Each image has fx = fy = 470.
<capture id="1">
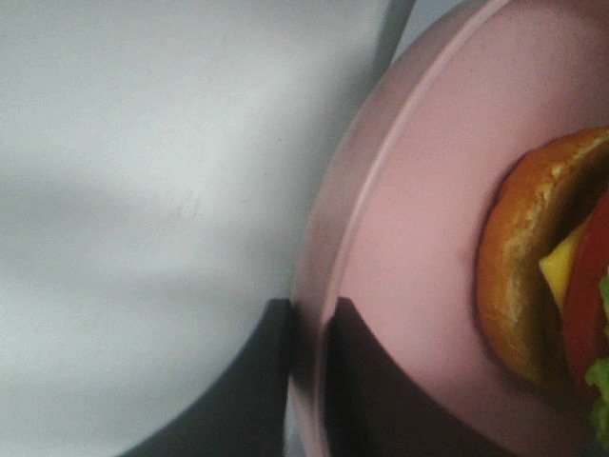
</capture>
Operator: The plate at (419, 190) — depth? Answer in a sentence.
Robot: The distance from the camera to the plate at (419, 190) is 14.9 cm.
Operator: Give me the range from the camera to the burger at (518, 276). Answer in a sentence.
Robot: The z-distance from the camera to the burger at (518, 276) is 15.4 cm.
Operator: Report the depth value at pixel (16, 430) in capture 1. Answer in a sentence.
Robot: From where the picture was taken, pixel (16, 430) in capture 1 is about 16.9 cm away.
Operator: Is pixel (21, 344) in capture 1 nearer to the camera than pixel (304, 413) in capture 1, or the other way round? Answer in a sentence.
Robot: Looking at pixel (304, 413) in capture 1 and pixel (21, 344) in capture 1, the camera sits closer to pixel (304, 413) in capture 1.
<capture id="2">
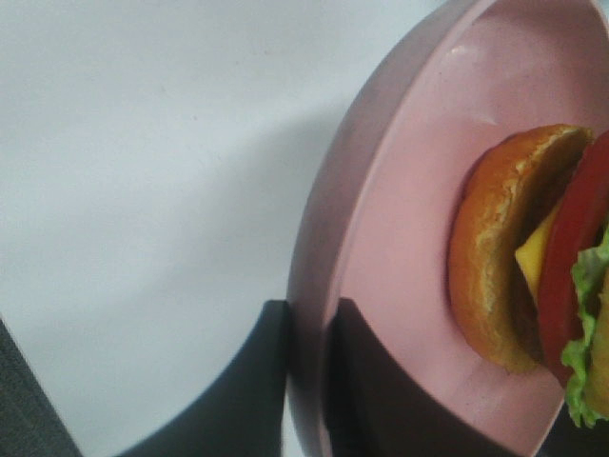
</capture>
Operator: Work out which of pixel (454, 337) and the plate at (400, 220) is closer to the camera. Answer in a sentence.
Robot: Of pixel (454, 337) and the plate at (400, 220), the lower depth value goes to the plate at (400, 220).
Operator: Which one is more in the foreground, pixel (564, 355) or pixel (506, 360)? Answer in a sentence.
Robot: Out of pixel (564, 355) and pixel (506, 360), closest to the camera is pixel (564, 355).
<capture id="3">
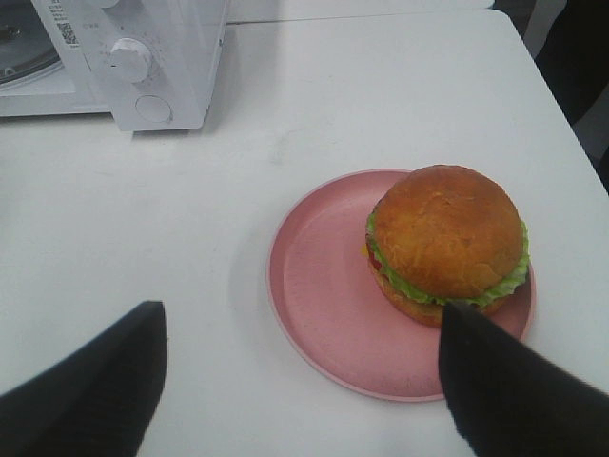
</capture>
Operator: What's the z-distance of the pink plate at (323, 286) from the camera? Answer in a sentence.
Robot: The photo places the pink plate at (323, 286) at a depth of 40.2 cm.
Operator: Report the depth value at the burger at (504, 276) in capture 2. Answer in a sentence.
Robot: The z-distance from the camera to the burger at (504, 276) in capture 2 is 16.5 cm.
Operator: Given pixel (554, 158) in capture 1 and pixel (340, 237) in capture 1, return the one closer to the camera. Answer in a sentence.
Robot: From the camera's viewpoint, the closer of pixel (554, 158) in capture 1 and pixel (340, 237) in capture 1 is pixel (340, 237) in capture 1.
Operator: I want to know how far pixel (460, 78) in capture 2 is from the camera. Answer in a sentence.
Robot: Looking through the camera, pixel (460, 78) in capture 2 is about 15.8 cm away.
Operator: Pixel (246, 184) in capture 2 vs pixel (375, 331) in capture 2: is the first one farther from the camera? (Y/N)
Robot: Y
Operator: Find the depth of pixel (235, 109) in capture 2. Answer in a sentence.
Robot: Seen from the camera, pixel (235, 109) in capture 2 lies at a depth of 29.5 cm.
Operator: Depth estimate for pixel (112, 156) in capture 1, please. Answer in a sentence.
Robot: The distance between the lens and pixel (112, 156) in capture 1 is 16.5 cm.
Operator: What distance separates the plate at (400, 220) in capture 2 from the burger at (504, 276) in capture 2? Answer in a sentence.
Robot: Between the plate at (400, 220) in capture 2 and the burger at (504, 276) in capture 2, the distance is 4.3 cm.
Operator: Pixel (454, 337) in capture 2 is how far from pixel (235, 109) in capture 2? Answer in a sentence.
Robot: As the crow flies, pixel (235, 109) in capture 2 to pixel (454, 337) in capture 2 is 18.5 cm.
